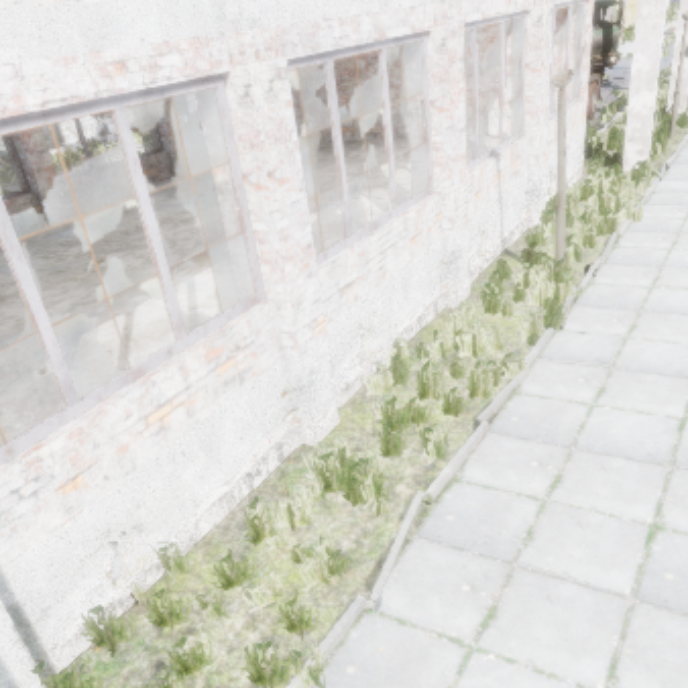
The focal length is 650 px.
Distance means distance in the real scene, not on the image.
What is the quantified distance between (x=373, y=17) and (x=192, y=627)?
23.5ft

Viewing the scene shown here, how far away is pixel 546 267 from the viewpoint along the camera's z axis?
11.8 m

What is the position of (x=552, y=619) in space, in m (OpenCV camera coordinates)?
(1.71, 2.27, 5.10)

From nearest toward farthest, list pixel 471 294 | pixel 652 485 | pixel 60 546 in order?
pixel 60 546, pixel 652 485, pixel 471 294

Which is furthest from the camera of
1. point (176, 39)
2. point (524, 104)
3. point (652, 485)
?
point (524, 104)

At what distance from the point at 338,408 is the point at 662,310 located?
17.5 ft

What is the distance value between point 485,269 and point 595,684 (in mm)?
9162

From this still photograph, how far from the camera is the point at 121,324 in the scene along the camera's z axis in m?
9.11

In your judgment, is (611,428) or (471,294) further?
(471,294)

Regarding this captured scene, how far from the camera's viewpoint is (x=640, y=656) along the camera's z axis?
4.70 m

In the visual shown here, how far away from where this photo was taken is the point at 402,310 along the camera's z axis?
9.95 metres

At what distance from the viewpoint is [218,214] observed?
47.4ft

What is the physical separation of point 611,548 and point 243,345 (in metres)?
4.08

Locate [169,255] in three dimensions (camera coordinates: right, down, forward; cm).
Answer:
(-314, -151, 1201)

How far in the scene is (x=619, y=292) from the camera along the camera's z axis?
11.0 m

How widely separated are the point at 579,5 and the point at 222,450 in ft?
49.7

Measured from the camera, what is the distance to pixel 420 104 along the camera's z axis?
10.2 metres

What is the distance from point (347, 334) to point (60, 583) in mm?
4718

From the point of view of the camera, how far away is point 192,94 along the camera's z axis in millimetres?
46380

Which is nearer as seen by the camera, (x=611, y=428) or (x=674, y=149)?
(x=611, y=428)

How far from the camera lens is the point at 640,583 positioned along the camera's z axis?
535cm

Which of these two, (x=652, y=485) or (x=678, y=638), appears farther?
(x=652, y=485)

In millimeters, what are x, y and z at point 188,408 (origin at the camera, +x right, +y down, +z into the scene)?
(-1498, 651, 6212)
